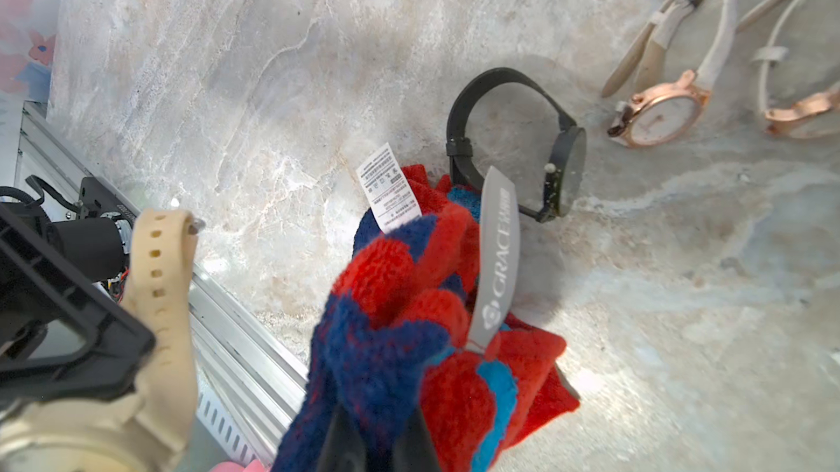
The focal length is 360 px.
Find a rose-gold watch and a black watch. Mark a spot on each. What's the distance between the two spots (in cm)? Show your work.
Rose-gold watch: at (661, 110), depth ~ 15.4 cm
Black watch: at (564, 170), depth ~ 15.5 cm
Offset across the image ~ 4.8 cm
Depth offset = 15.5 - 15.4 = 0.1 cm
Total distance = sqrt(offset across the image**2 + depth offset**2) = sqrt(4.8**2 + 0.1**2) = 4.8 cm
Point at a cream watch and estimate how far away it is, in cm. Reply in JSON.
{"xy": [76, 453], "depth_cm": 7.8}
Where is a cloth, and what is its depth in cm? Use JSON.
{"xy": [392, 359], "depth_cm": 7.4}
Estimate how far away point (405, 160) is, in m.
0.23
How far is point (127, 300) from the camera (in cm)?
10.6
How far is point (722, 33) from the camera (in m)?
0.14
